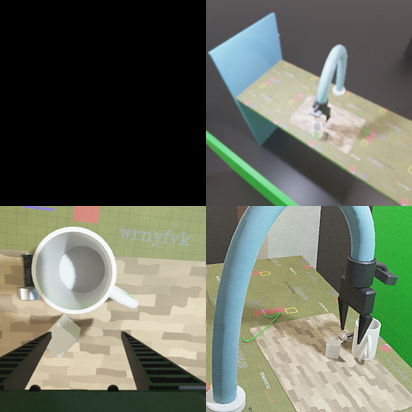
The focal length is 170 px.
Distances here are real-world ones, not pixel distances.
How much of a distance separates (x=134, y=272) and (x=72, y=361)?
15.9 centimetres

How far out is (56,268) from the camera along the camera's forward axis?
0.651 feet

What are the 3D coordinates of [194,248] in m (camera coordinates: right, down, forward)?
(0.118, -0.078, 0.224)

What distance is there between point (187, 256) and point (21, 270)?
0.218 meters

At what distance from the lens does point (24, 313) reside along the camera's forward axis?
0.760 ft

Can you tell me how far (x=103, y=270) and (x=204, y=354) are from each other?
196mm

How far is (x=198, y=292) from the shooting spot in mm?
237

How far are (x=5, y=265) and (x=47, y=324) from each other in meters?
0.097

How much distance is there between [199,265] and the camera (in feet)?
0.748

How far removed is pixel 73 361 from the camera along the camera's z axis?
0.254m

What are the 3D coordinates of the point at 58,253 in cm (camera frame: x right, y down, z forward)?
(-4.9, -6.1, 18.1)

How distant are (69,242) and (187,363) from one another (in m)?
0.240

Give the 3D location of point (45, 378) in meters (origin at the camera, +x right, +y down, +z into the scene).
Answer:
(-0.091, 0.110, 0.259)

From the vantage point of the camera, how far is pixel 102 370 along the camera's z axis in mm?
261

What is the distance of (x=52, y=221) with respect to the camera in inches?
8.11

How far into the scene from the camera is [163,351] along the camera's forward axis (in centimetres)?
25.7

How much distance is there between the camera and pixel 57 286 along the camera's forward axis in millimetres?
180

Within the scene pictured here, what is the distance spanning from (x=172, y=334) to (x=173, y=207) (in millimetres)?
166
